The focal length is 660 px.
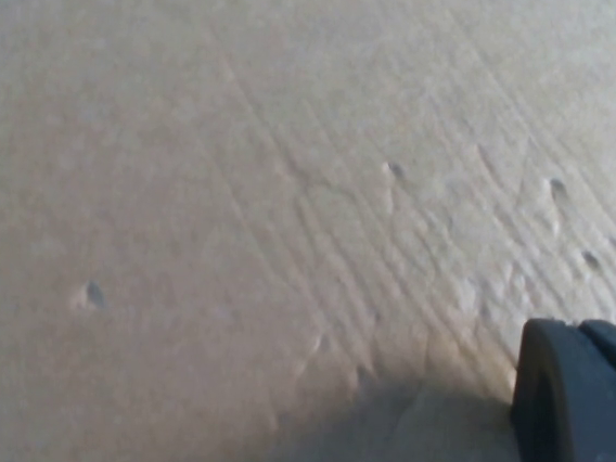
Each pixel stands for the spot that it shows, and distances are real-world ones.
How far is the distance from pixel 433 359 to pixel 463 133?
0.136 ft

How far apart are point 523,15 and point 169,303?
91mm

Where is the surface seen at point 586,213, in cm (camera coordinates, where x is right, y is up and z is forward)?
(4.8, 0.3, 11.4)

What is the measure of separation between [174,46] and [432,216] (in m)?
0.050

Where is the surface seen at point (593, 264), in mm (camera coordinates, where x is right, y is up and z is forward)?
(48, -6, 110)

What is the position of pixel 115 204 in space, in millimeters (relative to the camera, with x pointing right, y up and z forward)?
(-27, 4, 95)

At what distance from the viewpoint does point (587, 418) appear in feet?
0.238

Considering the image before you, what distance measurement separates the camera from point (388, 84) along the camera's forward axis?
116 mm

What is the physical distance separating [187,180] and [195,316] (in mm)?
21

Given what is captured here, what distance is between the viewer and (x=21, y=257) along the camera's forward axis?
9.0cm

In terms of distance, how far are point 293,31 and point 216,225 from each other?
0.132ft

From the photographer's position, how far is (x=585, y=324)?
0.330 ft

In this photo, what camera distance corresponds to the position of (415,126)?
11.3 cm

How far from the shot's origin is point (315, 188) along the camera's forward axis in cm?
10.3

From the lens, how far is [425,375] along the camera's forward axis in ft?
0.310

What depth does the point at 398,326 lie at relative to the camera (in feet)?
0.317

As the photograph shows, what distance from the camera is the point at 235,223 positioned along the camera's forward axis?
0.320ft
